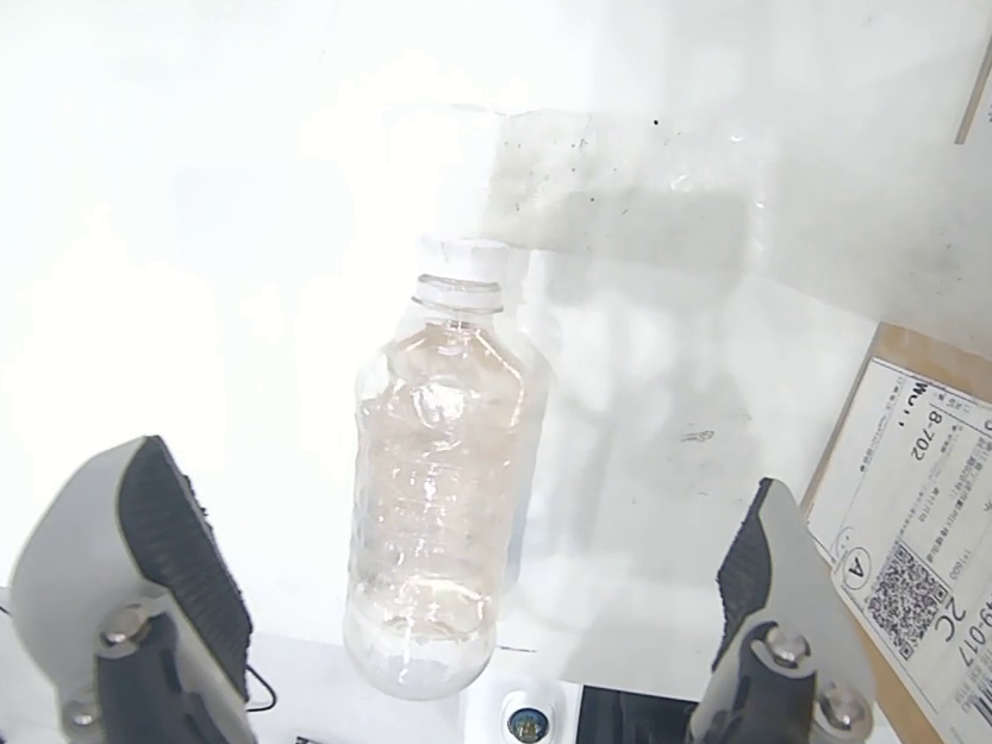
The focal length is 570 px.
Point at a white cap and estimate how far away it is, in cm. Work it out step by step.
Position in the image: (467, 260)
Opposite edges: (418, 254), (506, 263)
Span in the image = √((506 − 418)² + (263 − 254)²) = 88 px
Real span ≈ 2.9 cm
Distance = focal length × real span / span in the image = 570 × 2.9 / 88 = 18.8 cm
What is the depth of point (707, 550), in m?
0.258
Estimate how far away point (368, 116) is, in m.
0.202
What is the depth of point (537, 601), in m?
0.282
